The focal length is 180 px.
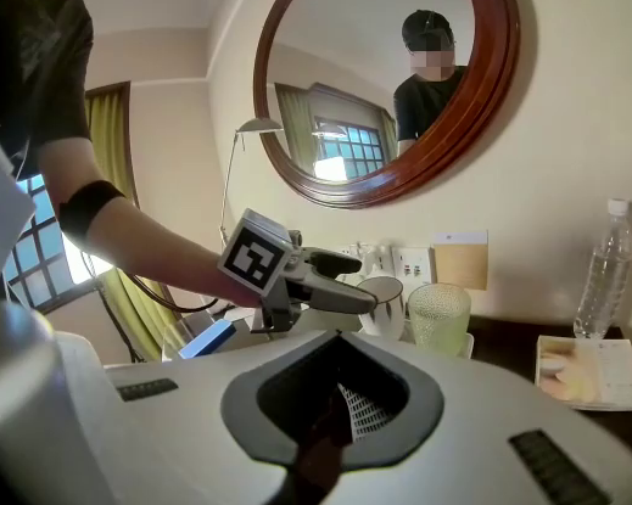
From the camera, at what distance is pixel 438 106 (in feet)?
0.66

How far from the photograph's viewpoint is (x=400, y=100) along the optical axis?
0.805 ft

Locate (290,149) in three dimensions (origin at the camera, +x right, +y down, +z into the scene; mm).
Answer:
(-90, -334, 544)

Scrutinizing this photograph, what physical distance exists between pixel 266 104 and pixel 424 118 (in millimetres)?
595

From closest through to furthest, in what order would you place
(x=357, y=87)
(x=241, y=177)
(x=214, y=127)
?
(x=357, y=87) < (x=241, y=177) < (x=214, y=127)

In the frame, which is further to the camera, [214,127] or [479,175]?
[214,127]

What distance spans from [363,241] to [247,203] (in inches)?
31.14

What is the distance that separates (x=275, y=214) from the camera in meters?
0.78

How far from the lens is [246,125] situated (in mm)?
374

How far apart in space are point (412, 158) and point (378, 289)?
0.23 m

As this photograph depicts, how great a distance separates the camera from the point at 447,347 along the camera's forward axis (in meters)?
0.18

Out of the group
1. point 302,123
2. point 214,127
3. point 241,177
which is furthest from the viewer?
point 214,127

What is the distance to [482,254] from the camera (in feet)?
0.81

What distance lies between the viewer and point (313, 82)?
375 mm

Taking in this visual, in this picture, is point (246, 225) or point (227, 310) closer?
point (246, 225)

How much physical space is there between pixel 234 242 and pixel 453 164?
0.34 meters

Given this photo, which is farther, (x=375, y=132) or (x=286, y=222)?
(x=286, y=222)

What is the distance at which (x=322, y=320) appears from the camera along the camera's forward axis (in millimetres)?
450

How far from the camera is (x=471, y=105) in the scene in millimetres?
155

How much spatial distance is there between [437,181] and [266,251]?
30.2 cm

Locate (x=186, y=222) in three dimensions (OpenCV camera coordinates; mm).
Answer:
(-875, -188, 1118)

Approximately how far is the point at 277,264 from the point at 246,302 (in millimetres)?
83

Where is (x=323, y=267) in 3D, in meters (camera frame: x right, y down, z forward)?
(0.012, 0.024, 0.297)
